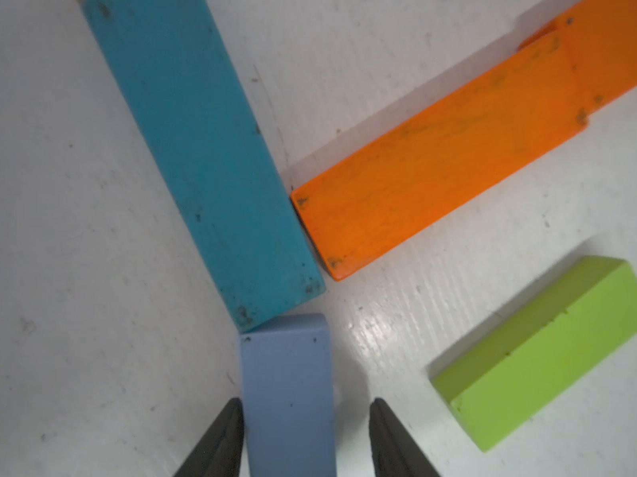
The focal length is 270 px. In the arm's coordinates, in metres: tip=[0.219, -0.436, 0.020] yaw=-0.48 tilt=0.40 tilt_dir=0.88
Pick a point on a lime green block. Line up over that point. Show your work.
Lime green block: at (591, 310)
Going straight down, the gripper lands at: (293, 405)
Gap right in the image ≈ 0.098 m
Gap up in the image ≈ 0.033 m
Image right, in the arm's axes = (cos(yaw), sin(yaw)) = (cos(-0.48), sin(-0.48)) = (0.887, -0.462)
Image up, in the arm's axes = (-sin(yaw), cos(yaw)) = (0.462, 0.887)
Move = gap right × image right + gap up × image up = 0.098 × (0.887, -0.462) + 0.033 × (0.462, 0.887) = (0.102, -0.016) m
Target = tip + move = (0.219, -0.436) + (0.102, -0.016) = (0.321, -0.452) m
Distance to move = √(0.102² + (-0.016)²) = 0.103 m
Already lined up (within 0.02 m)? 0.103 ≥ 0.02, so no
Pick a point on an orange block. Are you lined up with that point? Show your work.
Orange block: at (524, 106)
Going straight down, the gripper lands at: (293, 405)
Gap right in the image ≈ 0.065 m
Gap up in the image ≈ 0.091 m
Image right, in the arm's axes = (cos(yaw), sin(yaw)) = (cos(-0.48), sin(-0.48)) = (0.887, -0.462)
Image up, in the arm's axes = (-sin(yaw), cos(yaw)) = (0.462, 0.887)
Move = gap right × image right + gap up × image up = 0.065 × (0.887, -0.462) + 0.091 × (0.462, 0.887) = (0.100, 0.051) m
Target = tip + move = (0.219, -0.436) + (0.100, 0.051) = (0.319, -0.385) m
Distance to move = √(0.100² + 0.051²) = 0.112 m
Lined up (within 0.02 m)? 0.112 ≥ 0.02, so no
